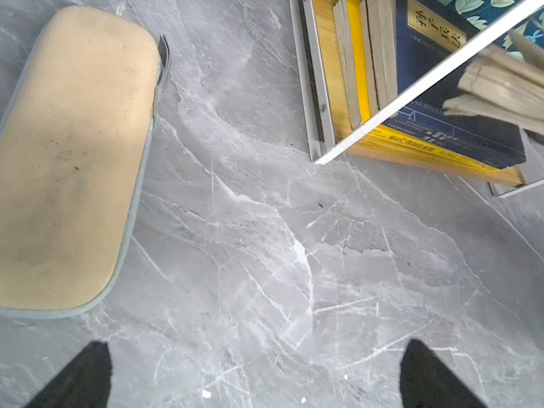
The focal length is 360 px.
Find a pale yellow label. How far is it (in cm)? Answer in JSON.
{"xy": [426, 22], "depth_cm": 33.6}
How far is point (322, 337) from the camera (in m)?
0.266
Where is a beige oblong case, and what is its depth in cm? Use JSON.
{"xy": [54, 203], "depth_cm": 17.6}
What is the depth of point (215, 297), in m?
0.241
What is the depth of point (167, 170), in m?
0.261
